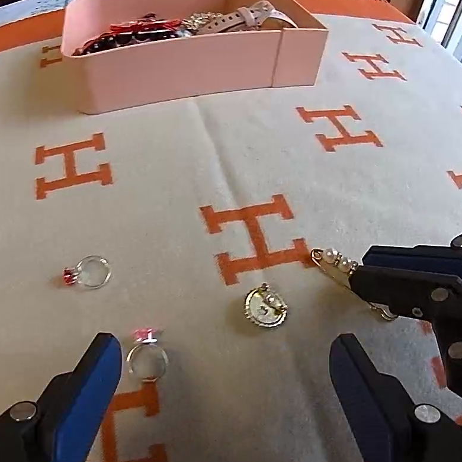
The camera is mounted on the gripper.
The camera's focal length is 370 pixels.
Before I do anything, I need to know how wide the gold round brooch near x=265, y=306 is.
20mm.

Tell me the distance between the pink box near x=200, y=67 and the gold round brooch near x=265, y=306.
157mm.

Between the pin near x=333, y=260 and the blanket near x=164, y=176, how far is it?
100mm.

